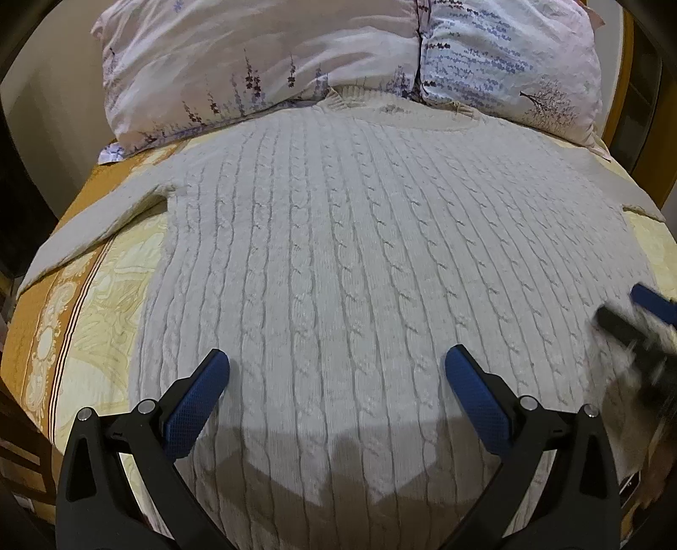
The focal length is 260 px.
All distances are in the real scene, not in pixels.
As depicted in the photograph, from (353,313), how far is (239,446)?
0.265 ft

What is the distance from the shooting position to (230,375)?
0.349 ft

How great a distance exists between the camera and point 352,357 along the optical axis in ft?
0.362

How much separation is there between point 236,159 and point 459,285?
0.194 metres

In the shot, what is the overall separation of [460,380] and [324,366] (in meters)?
0.057

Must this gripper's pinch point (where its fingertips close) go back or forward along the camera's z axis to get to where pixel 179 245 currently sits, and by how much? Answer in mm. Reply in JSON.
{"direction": "forward", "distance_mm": 23}

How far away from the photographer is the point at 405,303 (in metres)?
0.124

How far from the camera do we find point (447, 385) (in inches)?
3.93

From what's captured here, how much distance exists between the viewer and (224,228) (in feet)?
0.517

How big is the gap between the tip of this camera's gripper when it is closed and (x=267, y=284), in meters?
0.047

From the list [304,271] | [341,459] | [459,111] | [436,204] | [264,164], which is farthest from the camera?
[459,111]

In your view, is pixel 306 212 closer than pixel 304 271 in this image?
No

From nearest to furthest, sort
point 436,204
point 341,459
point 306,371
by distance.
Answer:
1. point 341,459
2. point 306,371
3. point 436,204

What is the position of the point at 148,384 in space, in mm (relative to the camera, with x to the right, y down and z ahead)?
(-98, 56, 101)

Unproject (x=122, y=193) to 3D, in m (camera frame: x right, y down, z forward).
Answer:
(-0.257, -0.099, 0.222)

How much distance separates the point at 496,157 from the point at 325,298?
0.746ft

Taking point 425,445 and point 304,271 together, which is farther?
point 304,271

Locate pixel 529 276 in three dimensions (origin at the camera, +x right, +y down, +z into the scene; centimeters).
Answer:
(11.5, 0.0, 12.6)

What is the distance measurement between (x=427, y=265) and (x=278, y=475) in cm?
12.5

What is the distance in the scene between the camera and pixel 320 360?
110 mm

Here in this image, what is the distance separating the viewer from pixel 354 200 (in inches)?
6.63

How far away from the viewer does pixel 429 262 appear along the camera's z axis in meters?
0.136

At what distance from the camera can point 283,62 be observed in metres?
0.244

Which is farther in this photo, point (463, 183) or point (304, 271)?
point (463, 183)

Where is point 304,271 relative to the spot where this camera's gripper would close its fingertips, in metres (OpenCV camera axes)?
(-0.016, -0.037, 0.006)

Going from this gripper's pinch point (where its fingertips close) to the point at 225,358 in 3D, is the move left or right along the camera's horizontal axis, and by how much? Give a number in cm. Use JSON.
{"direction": "left", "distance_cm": 4.8}
